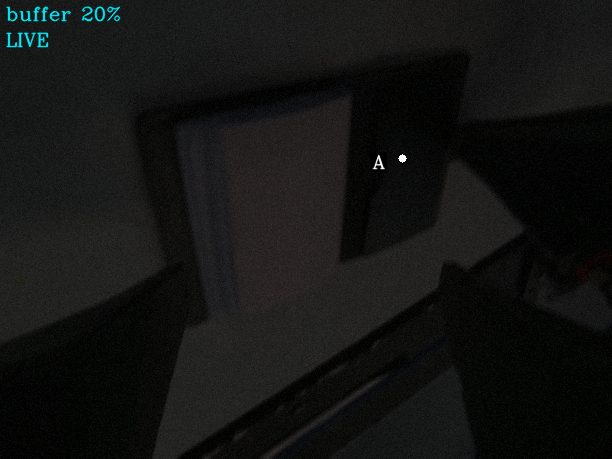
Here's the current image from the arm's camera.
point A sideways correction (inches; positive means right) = 1.8
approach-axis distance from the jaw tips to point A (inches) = 3.2
